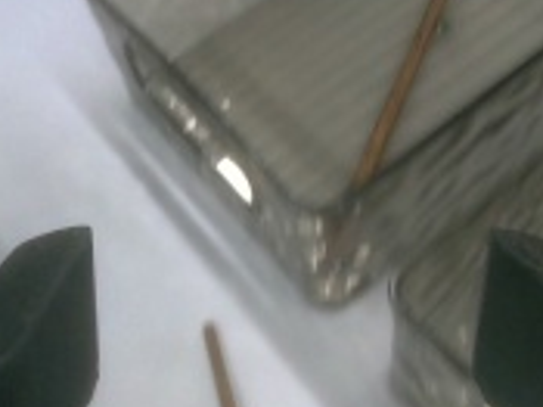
When the spot at pixel (x=318, y=340) and the spot at pixel (x=110, y=116) are compared by distance to the camera, the closer is the spot at pixel (x=318, y=340).
Measured in 3D, the distance from the spot at pixel (x=364, y=259) to the spot at pixel (x=532, y=268) is 14.4 centimeters.
The picture puts the spot at pixel (x=234, y=191) at a depth of 25.3 centimeters.
